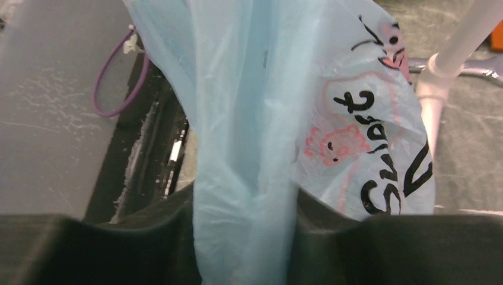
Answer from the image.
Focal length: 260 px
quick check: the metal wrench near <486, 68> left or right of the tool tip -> From what I can see, right.
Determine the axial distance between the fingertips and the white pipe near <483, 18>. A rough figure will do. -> Close to 0.13 m.
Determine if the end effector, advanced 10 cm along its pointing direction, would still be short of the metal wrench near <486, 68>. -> yes
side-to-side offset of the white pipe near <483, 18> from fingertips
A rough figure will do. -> Looks like 0.19 m to the right.
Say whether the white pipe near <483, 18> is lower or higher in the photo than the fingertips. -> The white pipe near <483, 18> is higher in the photo.
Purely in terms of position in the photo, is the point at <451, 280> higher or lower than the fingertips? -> The point at <451, 280> is lower in the photo.
